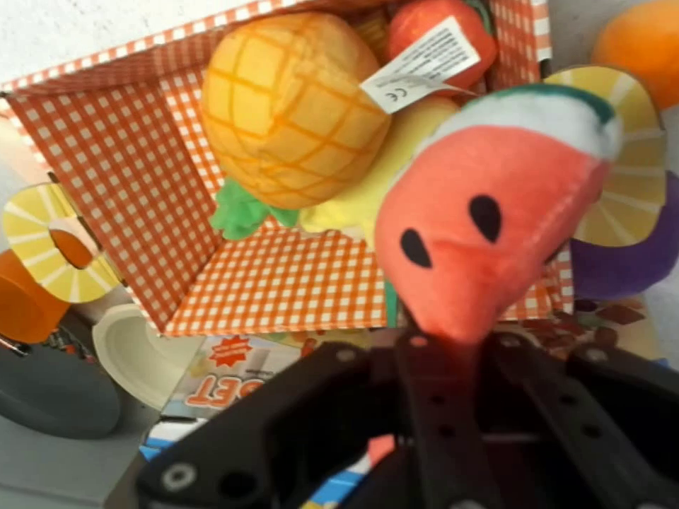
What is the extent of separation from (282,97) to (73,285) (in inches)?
7.98

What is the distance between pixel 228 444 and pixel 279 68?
0.526 ft

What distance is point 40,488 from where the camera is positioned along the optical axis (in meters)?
0.588

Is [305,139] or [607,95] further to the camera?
[305,139]

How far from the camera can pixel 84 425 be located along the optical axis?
613 millimetres

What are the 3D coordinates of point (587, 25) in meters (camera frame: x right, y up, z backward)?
(0.130, 0.121, -0.275)

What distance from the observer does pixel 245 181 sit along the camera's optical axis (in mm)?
244

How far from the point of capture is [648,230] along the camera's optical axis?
0.208 metres

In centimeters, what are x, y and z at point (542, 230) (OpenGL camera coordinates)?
(5.1, 0.6, -13.0)

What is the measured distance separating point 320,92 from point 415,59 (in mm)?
40

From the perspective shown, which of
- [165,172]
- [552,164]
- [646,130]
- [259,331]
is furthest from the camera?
[165,172]

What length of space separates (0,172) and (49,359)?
0.231m

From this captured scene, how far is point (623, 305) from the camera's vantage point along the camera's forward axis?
33.3 centimetres

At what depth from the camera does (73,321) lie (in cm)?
50.9

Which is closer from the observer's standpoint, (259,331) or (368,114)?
(368,114)

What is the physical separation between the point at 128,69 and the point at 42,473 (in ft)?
1.748

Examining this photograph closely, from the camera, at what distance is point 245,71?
212mm

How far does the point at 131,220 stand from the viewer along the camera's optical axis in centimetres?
33.7

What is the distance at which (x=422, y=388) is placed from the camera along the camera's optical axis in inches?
3.99

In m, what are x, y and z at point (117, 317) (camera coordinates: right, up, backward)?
(-0.199, -0.057, -0.464)

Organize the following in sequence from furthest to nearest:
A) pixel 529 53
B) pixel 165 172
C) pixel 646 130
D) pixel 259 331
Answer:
pixel 165 172 > pixel 259 331 > pixel 529 53 > pixel 646 130

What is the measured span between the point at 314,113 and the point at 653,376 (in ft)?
0.503

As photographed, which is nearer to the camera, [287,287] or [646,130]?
[646,130]
